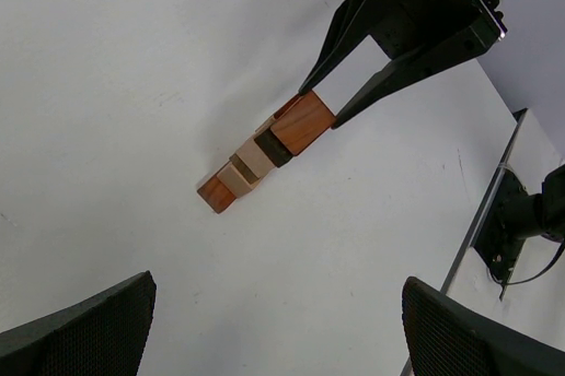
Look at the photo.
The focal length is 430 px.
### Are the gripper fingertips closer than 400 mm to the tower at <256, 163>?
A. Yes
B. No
A. Yes

